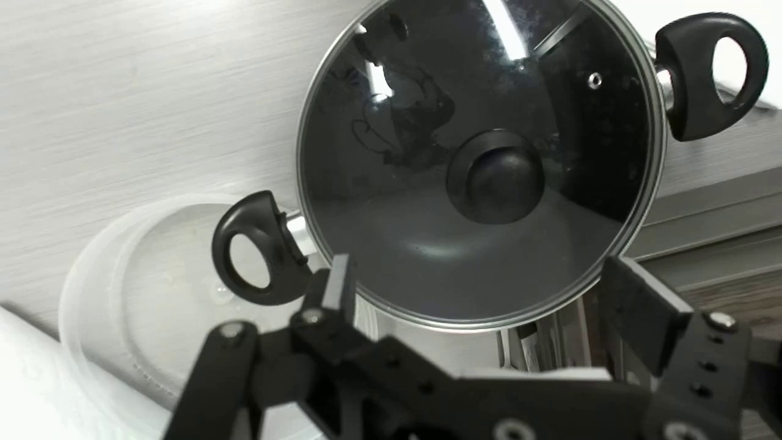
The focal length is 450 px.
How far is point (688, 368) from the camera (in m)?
0.091
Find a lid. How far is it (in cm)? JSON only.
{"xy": [479, 161], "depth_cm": 26.0}
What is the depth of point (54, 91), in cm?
36.1
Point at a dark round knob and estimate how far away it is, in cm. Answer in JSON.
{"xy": [495, 184], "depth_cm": 25.7}
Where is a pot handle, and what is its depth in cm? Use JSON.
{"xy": [253, 219], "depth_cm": 30.1}
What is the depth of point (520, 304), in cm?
34.5
